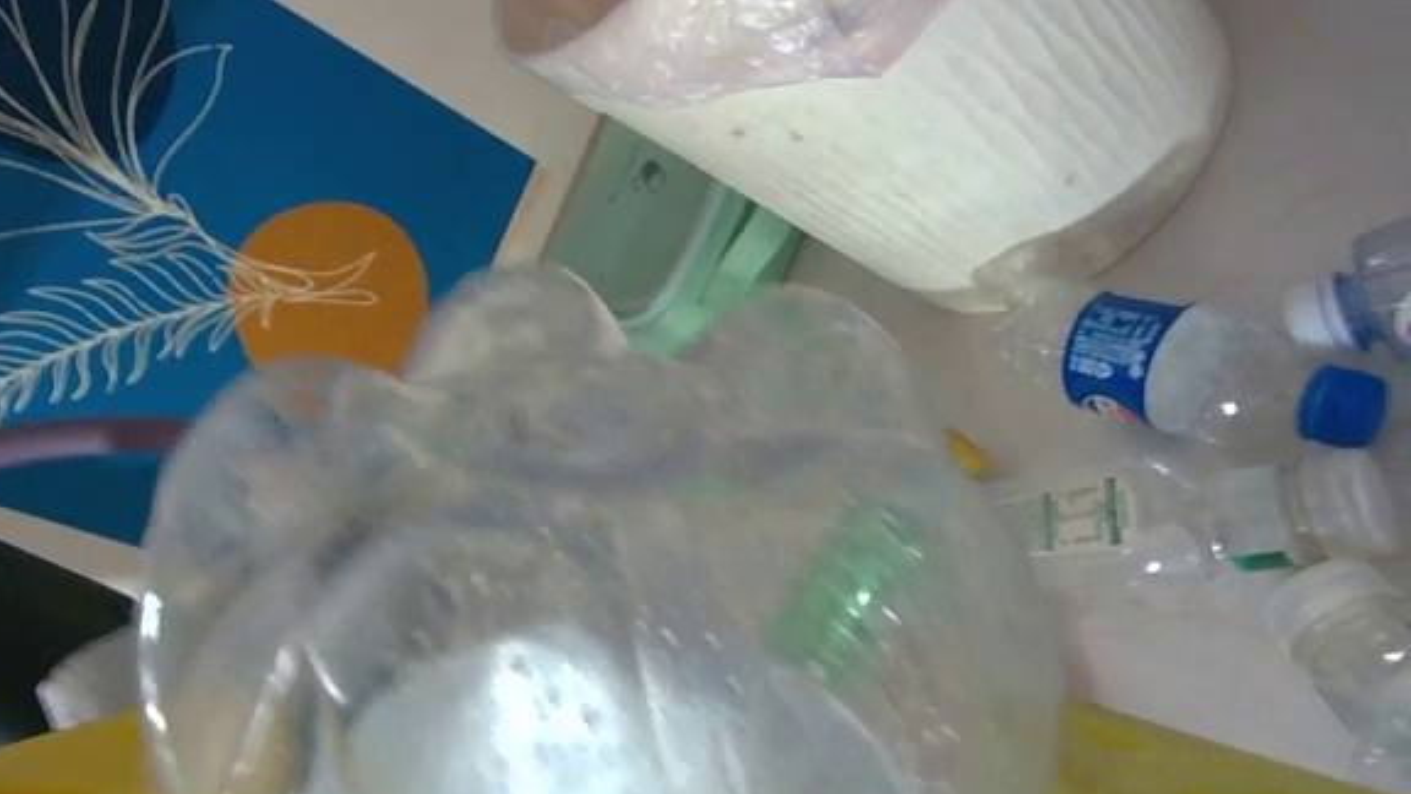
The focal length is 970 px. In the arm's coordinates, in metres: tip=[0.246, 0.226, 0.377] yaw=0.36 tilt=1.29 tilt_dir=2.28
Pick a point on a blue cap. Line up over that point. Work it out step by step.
Blue cap: at (1343, 412)
Where the gripper would land: (696, 751)
Gap right in the picture: about 0.026 m
Gap up in the picture: about 0.187 m
Picture right, in the arm's axes = (cos(yaw), sin(yaw)) = (cos(0.36), sin(0.36)) = (0.936, 0.352)
Picture up, in the arm's axes = (-sin(yaw), cos(yaw)) = (-0.352, 0.936)
Move = gap right * picture right + gap up * picture up = 0.026 * (0.936, 0.352) + 0.187 * (-0.352, 0.936) = (-0.041, 0.184) m
Goal = tip + move = (0.246, 0.226) + (-0.041, 0.184) = (0.205, 0.410) m
Distance to move = sqrt((-0.041)^2 + 0.184^2) = 0.189 m
Lined up before the move (within 0.02 m)? 0.189 >= 0.02, so no
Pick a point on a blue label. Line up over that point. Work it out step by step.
Blue label: at (1120, 329)
Where the gripper would land: (696, 751)
Gap right in the picture: about -0.028 m, after correcting for the viewing angle (in raw pixels, the point is right of the landing spot)
Gap up in the picture: about 0.248 m
Picture right, in the arm's axes = (cos(yaw), sin(yaw)) = (cos(0.36), sin(0.36)) = (0.936, 0.352)
Picture up, in the arm's axes = (-sin(yaw), cos(yaw)) = (-0.352, 0.936)
Move = gap right * picture right + gap up * picture up = -0.028 * (0.936, 0.352) + 0.248 * (-0.352, 0.936) = (-0.114, 0.222) m
Goal = tip + move = (0.246, 0.226) + (-0.114, 0.222) = (0.132, 0.448) m
Distance to move = sqrt((-0.114)^2 + 0.222^2) = 0.250 m
Lined up before the move (within 0.02 m)? 0.250 >= 0.02, so no
